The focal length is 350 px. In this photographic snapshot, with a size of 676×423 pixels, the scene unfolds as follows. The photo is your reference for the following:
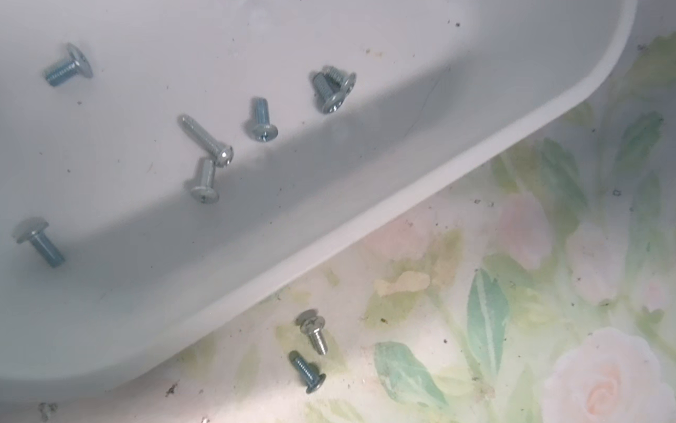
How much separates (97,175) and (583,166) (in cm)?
24.6

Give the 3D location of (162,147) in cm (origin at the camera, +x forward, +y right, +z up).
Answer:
(14.0, -7.3, 2.4)

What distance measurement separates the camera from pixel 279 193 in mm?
156

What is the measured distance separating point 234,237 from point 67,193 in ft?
0.220

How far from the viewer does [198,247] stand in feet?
0.465

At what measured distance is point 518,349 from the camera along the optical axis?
0.650 feet

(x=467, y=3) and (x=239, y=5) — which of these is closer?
(x=239, y=5)

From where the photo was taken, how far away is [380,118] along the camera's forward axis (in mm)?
176

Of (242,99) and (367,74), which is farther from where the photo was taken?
(367,74)

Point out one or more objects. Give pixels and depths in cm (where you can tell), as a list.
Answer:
- storage box (409,199)
- flowered desktop (503,362): 19.4 cm

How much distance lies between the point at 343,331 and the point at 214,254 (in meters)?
0.069

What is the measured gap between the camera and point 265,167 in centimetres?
15.5

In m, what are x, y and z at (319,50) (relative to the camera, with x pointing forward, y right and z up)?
(0.168, -0.010, 0.066)

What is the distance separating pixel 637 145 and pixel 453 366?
0.163 metres

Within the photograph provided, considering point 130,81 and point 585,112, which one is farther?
point 585,112

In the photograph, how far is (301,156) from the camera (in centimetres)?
16.1

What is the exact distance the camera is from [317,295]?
0.528 ft

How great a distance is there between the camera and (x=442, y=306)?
184 mm
